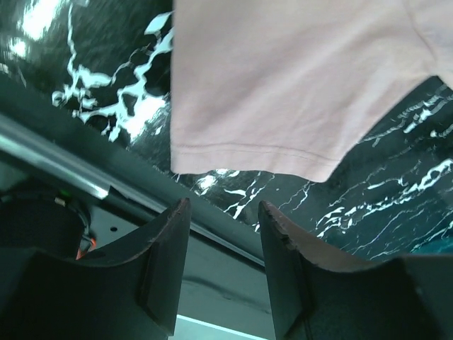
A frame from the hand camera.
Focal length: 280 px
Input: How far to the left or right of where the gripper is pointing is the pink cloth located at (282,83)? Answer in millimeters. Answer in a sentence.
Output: The lateral move that lines the hand up with the pink cloth is 42 millimeters to the right.
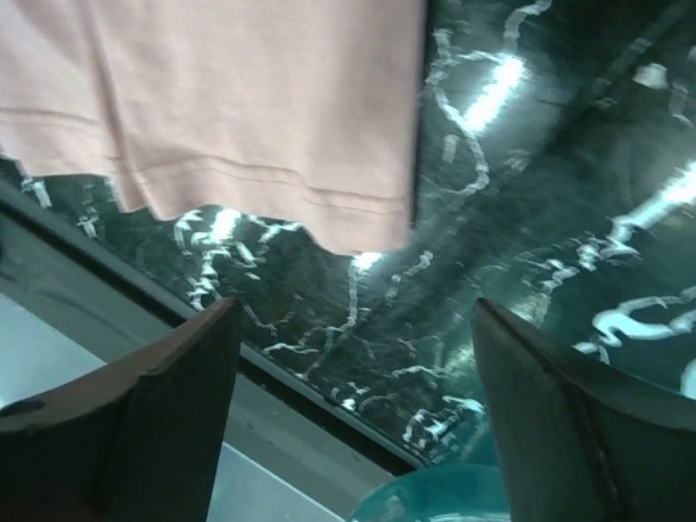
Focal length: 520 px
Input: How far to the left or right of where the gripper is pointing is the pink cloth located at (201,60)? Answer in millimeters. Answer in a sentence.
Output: The lateral move that lines the hand up with the pink cloth is 57 millimeters to the left.
